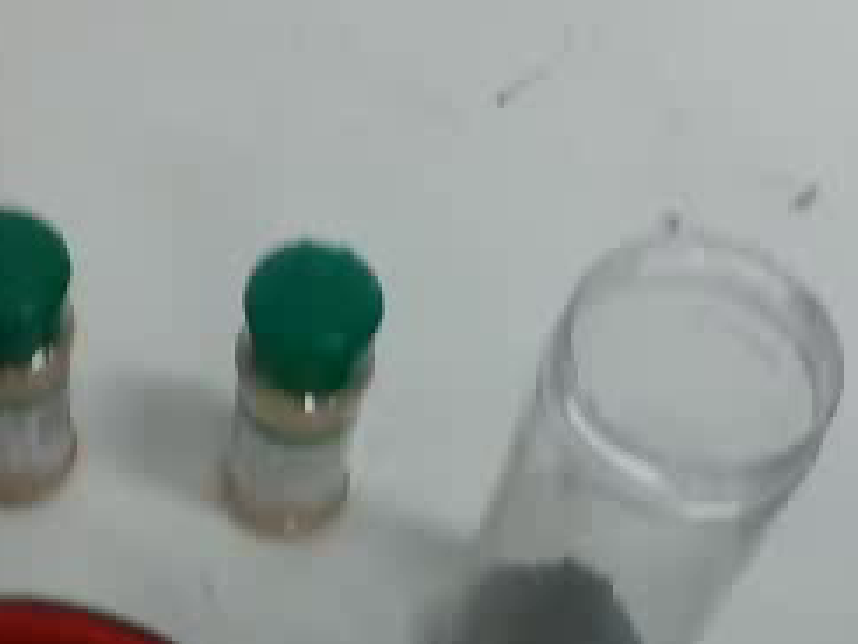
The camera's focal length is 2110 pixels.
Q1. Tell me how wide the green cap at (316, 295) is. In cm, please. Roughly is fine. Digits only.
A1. 3

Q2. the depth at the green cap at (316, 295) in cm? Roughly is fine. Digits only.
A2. 54

